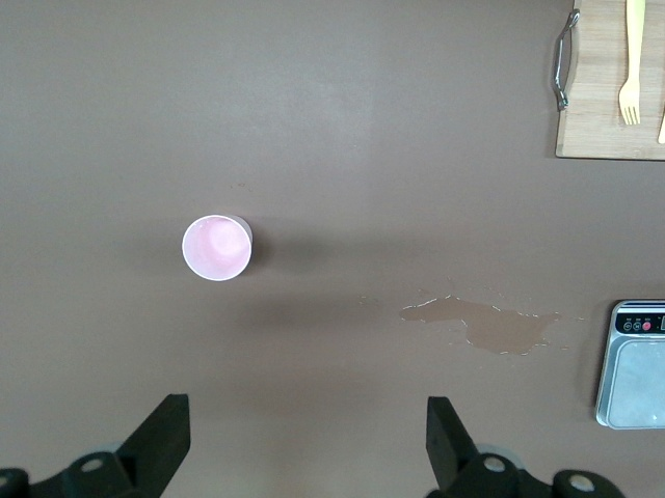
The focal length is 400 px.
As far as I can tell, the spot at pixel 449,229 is 55 centimeters from the camera.
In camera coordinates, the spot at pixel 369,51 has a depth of 50 centimeters.
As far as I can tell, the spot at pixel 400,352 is 59 centimeters from the camera.
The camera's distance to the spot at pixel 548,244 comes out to 57 centimeters.
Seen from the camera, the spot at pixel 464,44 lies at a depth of 50 centimeters.
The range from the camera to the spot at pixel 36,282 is 53 centimeters.
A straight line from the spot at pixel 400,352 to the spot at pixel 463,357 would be 10 centimeters long.
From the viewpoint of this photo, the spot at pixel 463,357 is 59 centimeters away.
